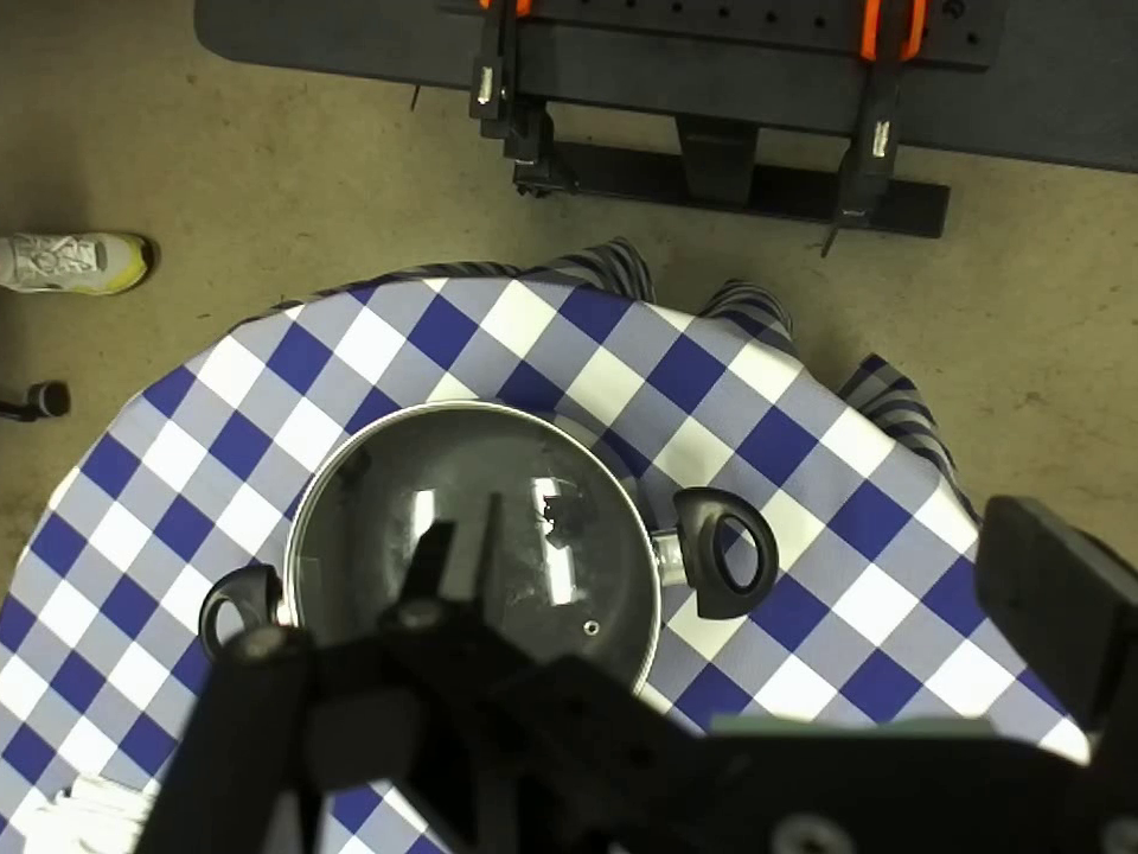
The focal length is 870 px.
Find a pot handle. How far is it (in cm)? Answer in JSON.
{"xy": [707, 505], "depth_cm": 51.9}
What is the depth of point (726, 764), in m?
0.08
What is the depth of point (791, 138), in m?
1.27
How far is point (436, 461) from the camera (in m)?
0.66
